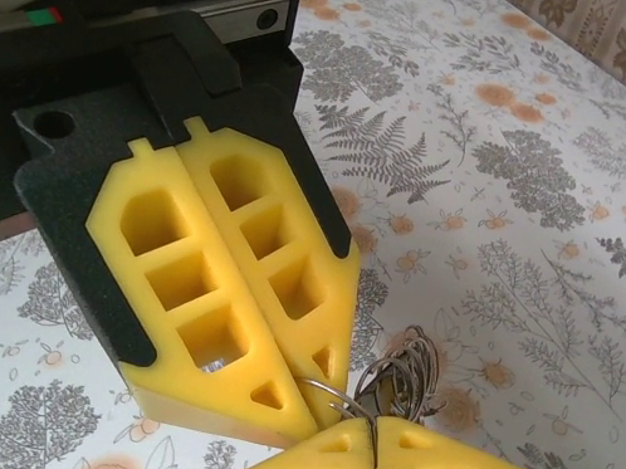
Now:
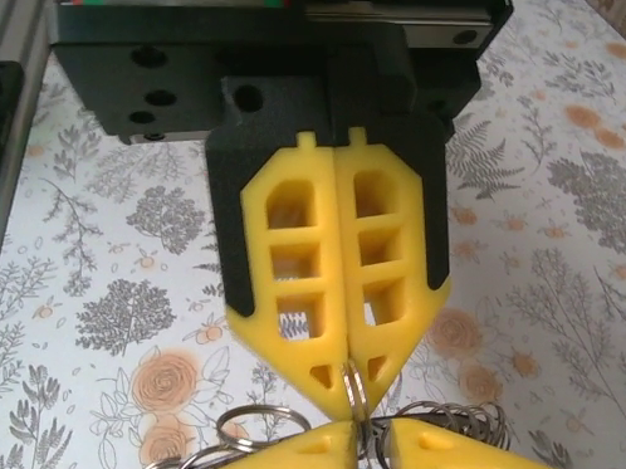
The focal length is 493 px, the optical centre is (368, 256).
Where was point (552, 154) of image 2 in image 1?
[474, 139]
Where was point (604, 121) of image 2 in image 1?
[516, 95]
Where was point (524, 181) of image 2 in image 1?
[453, 174]
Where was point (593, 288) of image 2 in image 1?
[546, 273]
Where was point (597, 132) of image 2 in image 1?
[513, 108]
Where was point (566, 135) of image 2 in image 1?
[483, 116]
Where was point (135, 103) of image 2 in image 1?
moved
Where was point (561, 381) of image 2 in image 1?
[537, 383]
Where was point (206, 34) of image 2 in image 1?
moved
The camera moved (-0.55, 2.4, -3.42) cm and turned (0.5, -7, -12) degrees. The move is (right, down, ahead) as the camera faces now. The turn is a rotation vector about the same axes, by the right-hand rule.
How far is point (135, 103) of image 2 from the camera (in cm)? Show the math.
Match in image 1: it moved, so can't triangulate
Estimated depth ≈ 11.1 cm
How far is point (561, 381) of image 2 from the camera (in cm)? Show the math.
Match in image 1: (537, 383)
Lens distortion: small
With the camera's turn undone = (537, 383) rotated by (-0.5, 7, 12) degrees = (575, 434)
Disparity in y = 434 - 381 = 53 px
Pixels from centre = 434 - 256 = 178 px
Depth = (focal length · move down - pixels from centre · move ahead) / disparity = (493 · 2.4 - 178 · (-3.42)) / 53 = (1183.2 - (-608.76)) / 53 = 1791.96 / 53 = 33.8 cm
